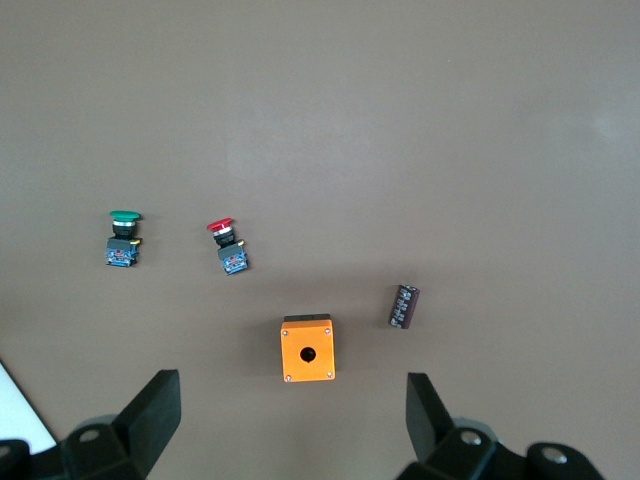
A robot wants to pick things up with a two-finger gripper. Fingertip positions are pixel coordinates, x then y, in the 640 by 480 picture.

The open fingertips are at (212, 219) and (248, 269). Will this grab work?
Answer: Yes

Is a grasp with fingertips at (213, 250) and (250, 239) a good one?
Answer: Yes

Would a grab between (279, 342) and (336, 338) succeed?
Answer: Yes

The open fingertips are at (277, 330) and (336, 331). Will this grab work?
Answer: Yes

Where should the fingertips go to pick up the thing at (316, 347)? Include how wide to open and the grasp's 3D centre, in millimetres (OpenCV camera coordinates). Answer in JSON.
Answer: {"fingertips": [[277, 347], [338, 343]], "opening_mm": 90, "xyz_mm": [-21, 153, 569]}

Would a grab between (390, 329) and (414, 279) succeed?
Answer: Yes

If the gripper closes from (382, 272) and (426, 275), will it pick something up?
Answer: No

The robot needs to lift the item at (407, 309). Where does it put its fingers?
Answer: [[387, 300], [417, 308]]

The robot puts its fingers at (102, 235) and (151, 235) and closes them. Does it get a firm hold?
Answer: Yes

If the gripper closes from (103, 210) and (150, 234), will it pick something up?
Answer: Yes

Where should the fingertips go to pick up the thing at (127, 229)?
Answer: [[108, 234], [147, 242]]

